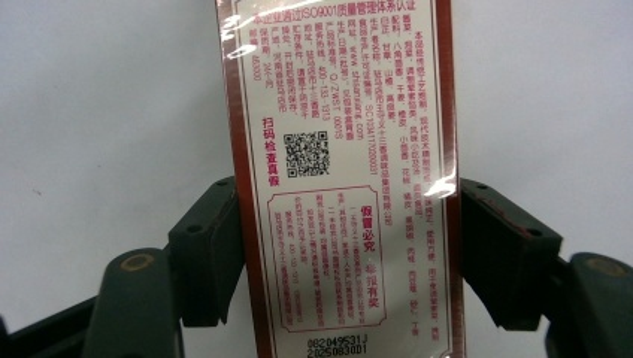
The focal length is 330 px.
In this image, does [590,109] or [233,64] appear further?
[590,109]

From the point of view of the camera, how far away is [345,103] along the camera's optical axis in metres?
0.073

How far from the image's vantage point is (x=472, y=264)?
8.1 centimetres

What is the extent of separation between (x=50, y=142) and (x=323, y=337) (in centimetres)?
11.2

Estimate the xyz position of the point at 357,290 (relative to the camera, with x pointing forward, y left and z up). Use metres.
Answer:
(0.078, -0.010, -0.027)

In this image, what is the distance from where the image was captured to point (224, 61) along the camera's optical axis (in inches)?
2.91

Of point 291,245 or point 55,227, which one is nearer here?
point 291,245

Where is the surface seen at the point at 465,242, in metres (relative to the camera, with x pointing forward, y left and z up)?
(0.083, -0.038, -0.016)

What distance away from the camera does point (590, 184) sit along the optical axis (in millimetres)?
110

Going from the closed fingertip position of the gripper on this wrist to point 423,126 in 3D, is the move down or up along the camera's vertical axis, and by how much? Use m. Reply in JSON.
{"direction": "up", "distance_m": 0.020}

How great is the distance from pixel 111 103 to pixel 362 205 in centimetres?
9.3

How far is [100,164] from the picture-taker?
0.367 ft

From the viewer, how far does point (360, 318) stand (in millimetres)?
79

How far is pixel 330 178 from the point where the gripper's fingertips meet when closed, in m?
0.039

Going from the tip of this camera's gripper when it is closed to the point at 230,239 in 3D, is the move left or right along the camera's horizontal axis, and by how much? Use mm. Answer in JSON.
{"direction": "left", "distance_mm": 29}

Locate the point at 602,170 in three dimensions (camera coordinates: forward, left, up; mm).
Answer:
(109, -97, 3)

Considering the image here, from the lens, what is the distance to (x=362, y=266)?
0.256 feet

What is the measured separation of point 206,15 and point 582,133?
0.131 metres

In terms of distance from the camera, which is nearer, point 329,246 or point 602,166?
point 329,246

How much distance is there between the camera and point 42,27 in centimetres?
10.7

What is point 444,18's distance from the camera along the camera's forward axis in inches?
2.81

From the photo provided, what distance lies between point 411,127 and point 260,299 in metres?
0.055

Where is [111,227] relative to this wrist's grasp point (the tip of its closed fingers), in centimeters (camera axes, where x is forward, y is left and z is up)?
(0.1, 8.3, -1.0)
